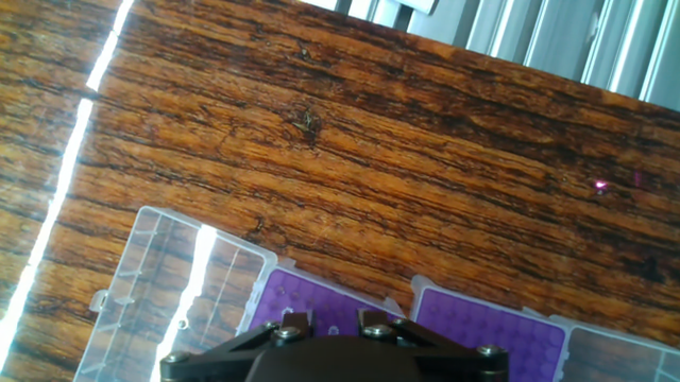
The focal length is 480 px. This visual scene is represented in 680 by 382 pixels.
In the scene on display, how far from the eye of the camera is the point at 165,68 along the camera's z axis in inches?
12.44

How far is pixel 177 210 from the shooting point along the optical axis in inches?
12.34

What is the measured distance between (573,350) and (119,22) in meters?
0.36

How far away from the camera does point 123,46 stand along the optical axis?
0.32 meters

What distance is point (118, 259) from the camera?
0.31 metres

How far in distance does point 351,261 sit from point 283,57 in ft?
0.46

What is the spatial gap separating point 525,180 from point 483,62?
0.08 meters

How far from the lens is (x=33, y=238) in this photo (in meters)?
0.31

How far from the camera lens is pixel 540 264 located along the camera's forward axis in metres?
0.31

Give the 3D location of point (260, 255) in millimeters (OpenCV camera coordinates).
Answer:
(-53, 45, 311)

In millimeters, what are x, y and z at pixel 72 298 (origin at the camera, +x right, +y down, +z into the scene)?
(-175, 73, 313)

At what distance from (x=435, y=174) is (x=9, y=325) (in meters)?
0.29

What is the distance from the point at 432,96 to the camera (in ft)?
1.03

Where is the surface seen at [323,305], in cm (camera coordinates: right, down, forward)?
(-1.1, 6.6, 26.6)

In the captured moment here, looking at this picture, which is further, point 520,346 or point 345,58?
point 345,58

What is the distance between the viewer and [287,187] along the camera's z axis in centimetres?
31.3

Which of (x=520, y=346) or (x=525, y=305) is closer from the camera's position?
(x=520, y=346)

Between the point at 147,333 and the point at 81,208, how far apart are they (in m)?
0.09

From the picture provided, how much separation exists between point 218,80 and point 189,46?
0.096 ft

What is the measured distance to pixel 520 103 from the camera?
0.31 meters

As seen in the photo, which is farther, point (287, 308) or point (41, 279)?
point (41, 279)
